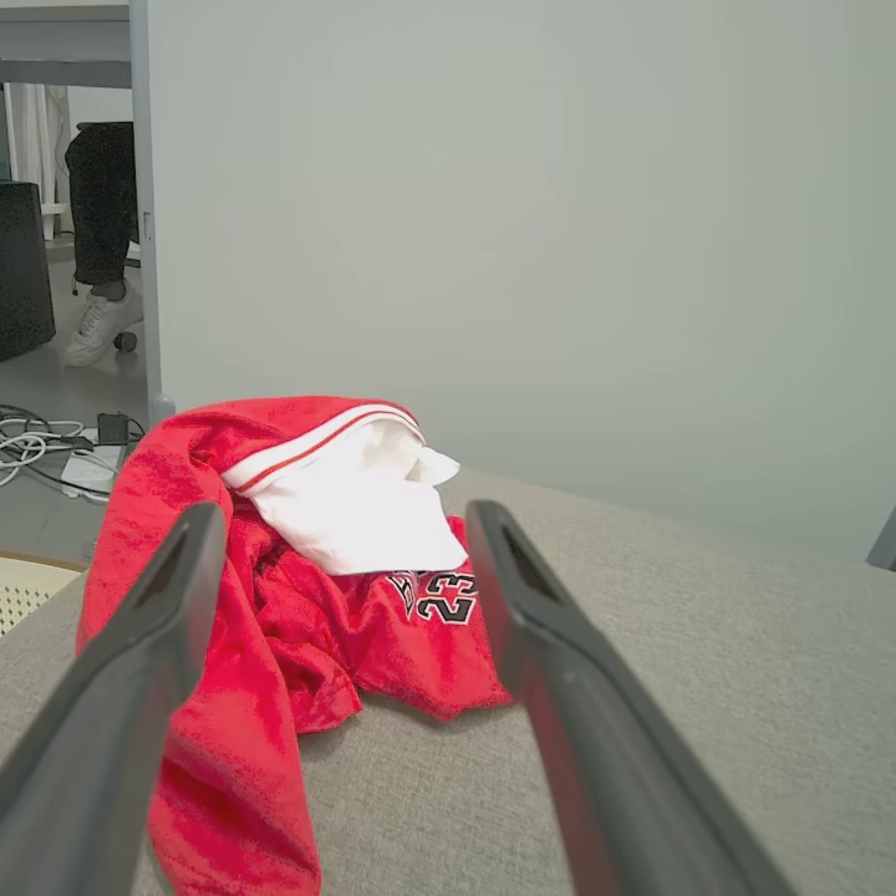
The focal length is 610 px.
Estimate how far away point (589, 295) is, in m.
0.68
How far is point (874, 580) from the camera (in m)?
0.42
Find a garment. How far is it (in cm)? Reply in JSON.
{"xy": [102, 176], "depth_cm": 161.8}
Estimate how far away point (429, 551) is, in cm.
32.2
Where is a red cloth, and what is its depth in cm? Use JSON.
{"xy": [324, 636], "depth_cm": 27.7}
